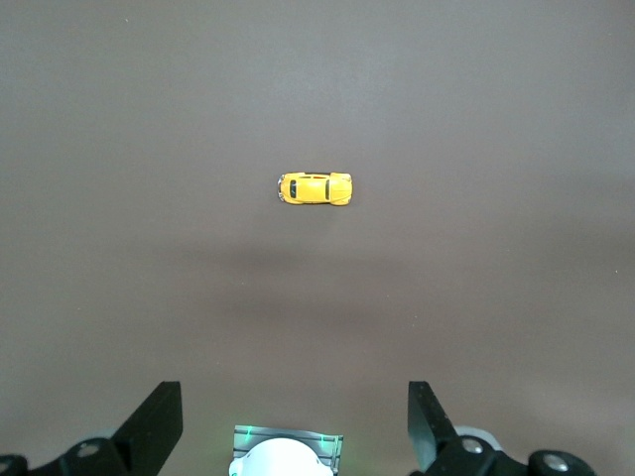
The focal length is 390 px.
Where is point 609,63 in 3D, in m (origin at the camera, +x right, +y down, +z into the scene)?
(0.418, -0.258, 0.552)

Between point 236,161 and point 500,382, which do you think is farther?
point 500,382

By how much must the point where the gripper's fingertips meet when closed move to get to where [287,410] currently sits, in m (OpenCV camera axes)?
(-0.048, 0.233, 0.509)

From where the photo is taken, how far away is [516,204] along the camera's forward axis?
59.7 cm

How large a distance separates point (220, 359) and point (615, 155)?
2.316ft

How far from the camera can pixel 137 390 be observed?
2.165 ft

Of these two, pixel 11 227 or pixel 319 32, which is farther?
pixel 11 227

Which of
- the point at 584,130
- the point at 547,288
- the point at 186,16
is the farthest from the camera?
the point at 547,288

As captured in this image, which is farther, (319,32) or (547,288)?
(547,288)

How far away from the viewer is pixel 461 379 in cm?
66.5

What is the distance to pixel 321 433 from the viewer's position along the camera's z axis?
27.01 inches

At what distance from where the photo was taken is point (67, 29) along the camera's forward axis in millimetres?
529

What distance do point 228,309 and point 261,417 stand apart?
0.691 ft

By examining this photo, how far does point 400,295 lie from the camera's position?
628mm

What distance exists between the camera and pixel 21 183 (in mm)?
576

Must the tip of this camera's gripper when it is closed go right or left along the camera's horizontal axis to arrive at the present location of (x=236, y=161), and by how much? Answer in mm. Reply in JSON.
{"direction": "left", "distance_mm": 115}

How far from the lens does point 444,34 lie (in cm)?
53.9

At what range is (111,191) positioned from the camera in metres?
0.582

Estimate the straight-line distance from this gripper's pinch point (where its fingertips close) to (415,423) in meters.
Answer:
0.052

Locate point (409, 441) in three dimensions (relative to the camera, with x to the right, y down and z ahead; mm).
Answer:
(161, 362, 693)

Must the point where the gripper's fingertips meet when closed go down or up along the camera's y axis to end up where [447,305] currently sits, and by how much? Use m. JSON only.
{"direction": "down", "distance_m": 0.043}

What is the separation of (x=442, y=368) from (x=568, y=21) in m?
0.561

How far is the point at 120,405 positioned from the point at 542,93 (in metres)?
0.848

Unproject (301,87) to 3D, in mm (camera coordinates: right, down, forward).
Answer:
(-28, -223, 553)

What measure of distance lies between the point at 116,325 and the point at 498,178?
25.83 inches

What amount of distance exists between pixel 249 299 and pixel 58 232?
31.5 cm

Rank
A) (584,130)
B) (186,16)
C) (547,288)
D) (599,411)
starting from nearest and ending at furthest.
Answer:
(186,16) → (584,130) → (547,288) → (599,411)
